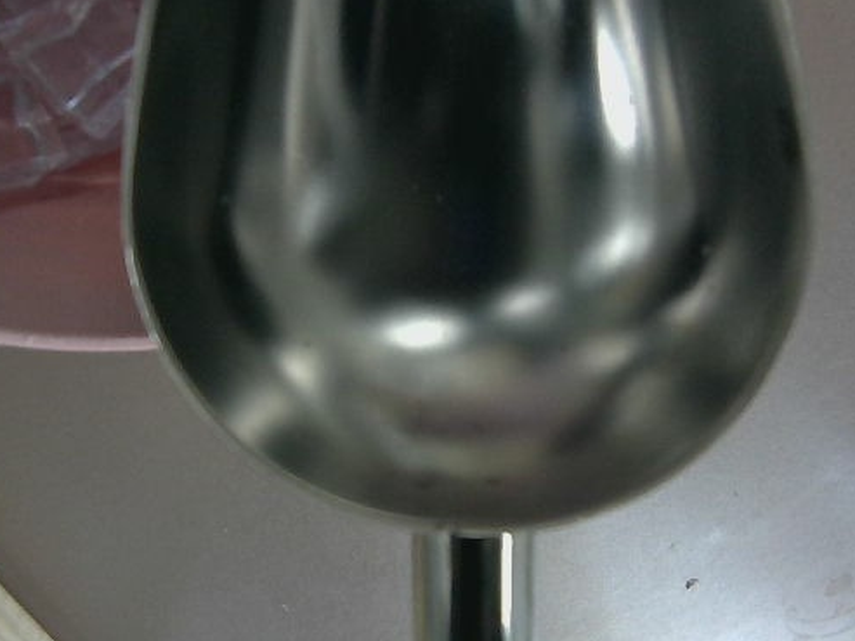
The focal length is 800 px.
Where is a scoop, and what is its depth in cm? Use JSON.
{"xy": [465, 184], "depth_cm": 13.5}
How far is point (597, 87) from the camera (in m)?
0.133
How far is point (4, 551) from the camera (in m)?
0.306
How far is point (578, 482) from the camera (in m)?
0.120
